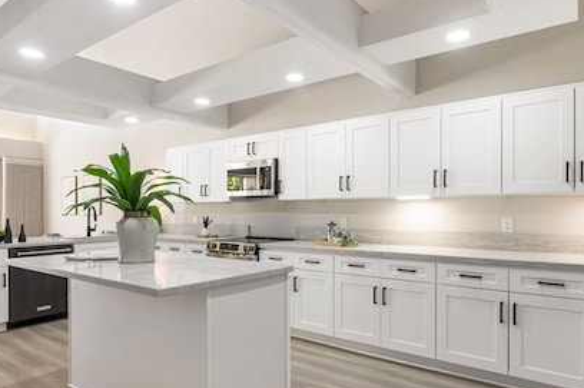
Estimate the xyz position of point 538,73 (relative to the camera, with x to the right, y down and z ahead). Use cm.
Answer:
(204, -98, 327)

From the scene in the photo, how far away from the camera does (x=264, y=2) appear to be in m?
2.31

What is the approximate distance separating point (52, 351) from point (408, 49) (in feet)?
13.5

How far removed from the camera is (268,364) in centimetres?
243

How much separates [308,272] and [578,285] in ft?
7.34

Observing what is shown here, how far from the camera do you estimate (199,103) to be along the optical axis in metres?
4.62

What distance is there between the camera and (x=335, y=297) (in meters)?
3.77

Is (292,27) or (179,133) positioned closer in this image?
(292,27)

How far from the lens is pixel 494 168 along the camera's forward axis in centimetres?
322

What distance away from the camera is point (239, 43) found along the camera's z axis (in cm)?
430

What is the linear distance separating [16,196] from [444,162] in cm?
892

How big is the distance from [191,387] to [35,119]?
9.46 m

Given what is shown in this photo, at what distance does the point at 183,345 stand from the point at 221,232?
3683 mm

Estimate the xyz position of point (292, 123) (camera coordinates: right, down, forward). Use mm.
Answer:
(27, -854, 5030)

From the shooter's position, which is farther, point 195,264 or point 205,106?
point 205,106

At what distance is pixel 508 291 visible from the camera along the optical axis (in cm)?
282

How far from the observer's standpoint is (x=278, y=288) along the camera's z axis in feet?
8.28

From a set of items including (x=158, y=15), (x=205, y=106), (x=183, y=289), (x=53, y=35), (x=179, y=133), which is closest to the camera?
(x=183, y=289)

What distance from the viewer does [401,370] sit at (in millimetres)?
3252

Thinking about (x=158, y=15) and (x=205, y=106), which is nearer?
(x=158, y=15)

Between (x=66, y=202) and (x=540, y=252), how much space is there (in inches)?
338

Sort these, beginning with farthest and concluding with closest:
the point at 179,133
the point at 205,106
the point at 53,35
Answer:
1. the point at 179,133
2. the point at 205,106
3. the point at 53,35

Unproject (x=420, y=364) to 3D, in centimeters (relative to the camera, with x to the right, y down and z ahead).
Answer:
(106, 141, 326)
